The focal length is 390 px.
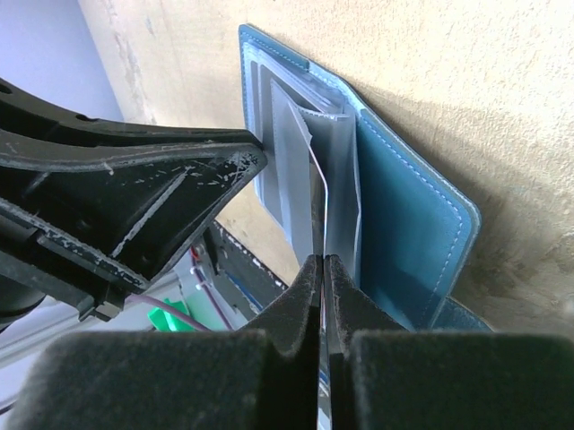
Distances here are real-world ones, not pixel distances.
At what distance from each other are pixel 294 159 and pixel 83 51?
24.43 inches

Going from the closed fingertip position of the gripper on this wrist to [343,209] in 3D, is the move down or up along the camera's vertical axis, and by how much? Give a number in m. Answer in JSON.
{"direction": "up", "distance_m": 0.020}

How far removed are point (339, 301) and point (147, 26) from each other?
33.0 centimetres

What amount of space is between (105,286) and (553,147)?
7.07 inches

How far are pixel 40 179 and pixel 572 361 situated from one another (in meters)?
0.18

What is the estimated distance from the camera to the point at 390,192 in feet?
0.44

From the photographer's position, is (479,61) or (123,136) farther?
(123,136)

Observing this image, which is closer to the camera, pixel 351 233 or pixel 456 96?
pixel 456 96

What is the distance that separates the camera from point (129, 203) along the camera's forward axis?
0.18 meters

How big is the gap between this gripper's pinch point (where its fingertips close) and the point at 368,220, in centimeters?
2.4

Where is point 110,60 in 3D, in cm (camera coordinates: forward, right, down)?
(54.9, -23.4, -20.7)

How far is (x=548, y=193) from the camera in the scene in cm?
9.3

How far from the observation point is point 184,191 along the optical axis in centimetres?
18.1

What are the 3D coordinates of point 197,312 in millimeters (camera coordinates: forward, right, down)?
(784, -173, 192)

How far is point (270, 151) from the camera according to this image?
18.9 cm

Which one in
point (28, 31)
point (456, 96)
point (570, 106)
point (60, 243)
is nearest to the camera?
point (570, 106)

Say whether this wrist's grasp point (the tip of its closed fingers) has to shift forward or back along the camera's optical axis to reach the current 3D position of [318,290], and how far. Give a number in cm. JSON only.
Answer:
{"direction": "back", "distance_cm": 4.3}

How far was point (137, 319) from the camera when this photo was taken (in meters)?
0.92

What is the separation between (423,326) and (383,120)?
2.99 inches

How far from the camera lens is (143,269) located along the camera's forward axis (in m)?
0.19

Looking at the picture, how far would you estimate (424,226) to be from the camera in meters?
0.12

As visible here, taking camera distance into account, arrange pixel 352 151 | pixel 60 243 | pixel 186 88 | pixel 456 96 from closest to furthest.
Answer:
pixel 456 96 < pixel 352 151 < pixel 60 243 < pixel 186 88

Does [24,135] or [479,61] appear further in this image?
[24,135]

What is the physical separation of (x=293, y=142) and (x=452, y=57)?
2.83 inches

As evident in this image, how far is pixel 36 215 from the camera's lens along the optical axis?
0.525ft

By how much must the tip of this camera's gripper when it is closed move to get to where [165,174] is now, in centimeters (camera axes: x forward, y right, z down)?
(2.6, -6.6, -3.5)

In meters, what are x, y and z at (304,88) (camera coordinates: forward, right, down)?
(0.149, 0.007, -0.048)
